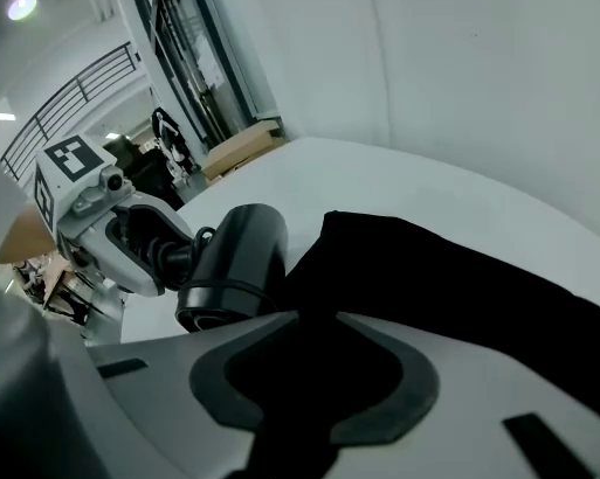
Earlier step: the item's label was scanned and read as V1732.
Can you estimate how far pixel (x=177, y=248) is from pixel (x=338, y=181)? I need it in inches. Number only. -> 9.6
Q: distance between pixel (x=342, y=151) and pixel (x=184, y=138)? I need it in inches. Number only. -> 150.9
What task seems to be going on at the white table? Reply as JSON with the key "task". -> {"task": "handling a black item on the table with a gripper"}
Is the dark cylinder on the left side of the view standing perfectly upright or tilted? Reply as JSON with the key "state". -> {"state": "tilted"}
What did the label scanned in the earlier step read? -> The scanned label read V1732.
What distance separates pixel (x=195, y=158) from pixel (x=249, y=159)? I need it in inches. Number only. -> 138.3
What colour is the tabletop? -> White
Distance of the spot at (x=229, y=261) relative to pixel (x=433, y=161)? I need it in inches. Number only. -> 13.1
